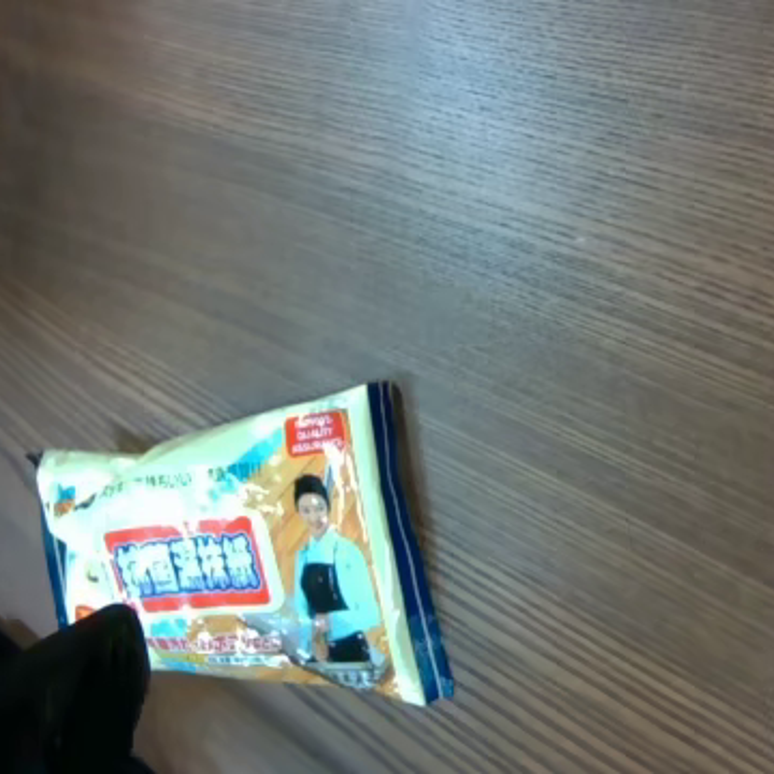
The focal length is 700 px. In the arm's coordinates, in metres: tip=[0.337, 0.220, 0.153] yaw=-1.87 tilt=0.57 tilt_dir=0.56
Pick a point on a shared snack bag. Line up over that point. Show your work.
Shared snack bag: pixel (237, 529)
Spot straight below the gripper: (689, 457)
Gap right in the picture ≈ -0.189 m
Gap up in the picture ≈ -0.045 m
Picture right, in the arm's axes = (cos(yaw), sin(yaw)) = (cos(-1.87), sin(-1.87)) = (-0.295, -0.956)
Picture up, in the arm's axes = (-sin(yaw), cos(yaw)) = (0.956, -0.295)
Move = gap right × picture right + gap up × picture up = -0.189 × (-0.295, -0.956) + (-0.045) × (0.956, -0.295) = (0.013, 0.194) m
New position = tip + move = (0.337, 0.220) + (0.013, 0.194) = (0.350, 0.414) m
Length of the move = √(0.013² + 0.194²) = 0.194 m
Lined up already (within 0.02 m)? 0.194 ≥ 0.02, so no
